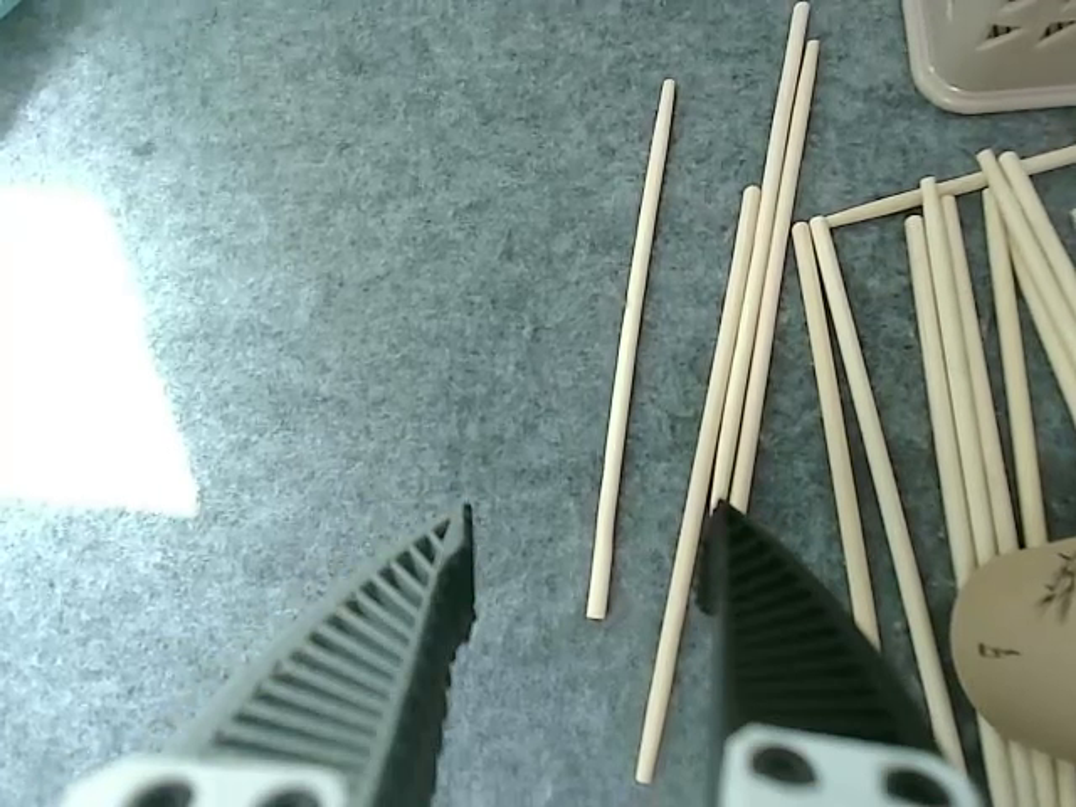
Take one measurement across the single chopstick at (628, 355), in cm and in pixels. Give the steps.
Real size: about 19.3 cm
Opposite edges: (594, 619), (665, 81)
Size in the image = sqrt((665 - 594)^2 + (619 - 81)^2) = 543 px
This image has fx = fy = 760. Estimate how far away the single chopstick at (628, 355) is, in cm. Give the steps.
Depth = focal length * real size / size in the image = 760 * 19.3 / 543 = 27.0 cm
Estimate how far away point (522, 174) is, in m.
0.283
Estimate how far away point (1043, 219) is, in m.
0.240
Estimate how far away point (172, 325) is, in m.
0.290
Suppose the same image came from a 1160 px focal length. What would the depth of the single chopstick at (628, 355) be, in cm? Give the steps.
Depth = focal length * real size / size in the image = 1160 * 19.3 / 543 = 41.2 cm
